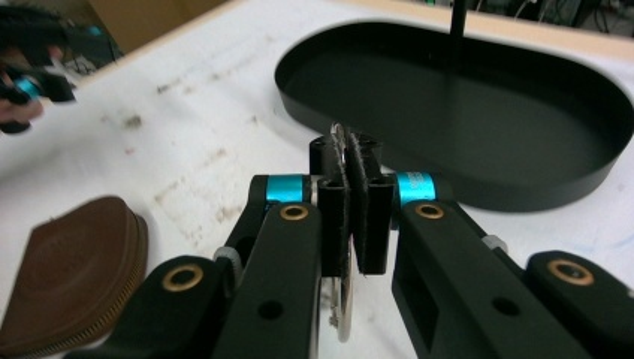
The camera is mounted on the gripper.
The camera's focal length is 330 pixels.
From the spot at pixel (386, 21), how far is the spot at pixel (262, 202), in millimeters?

326 millimeters

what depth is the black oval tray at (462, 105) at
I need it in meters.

0.283 meters

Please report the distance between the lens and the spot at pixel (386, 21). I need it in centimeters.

34.7 centimeters

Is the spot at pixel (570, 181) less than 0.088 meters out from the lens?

no

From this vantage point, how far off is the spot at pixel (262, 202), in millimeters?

87 millimeters

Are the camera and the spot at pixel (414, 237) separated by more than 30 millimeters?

yes

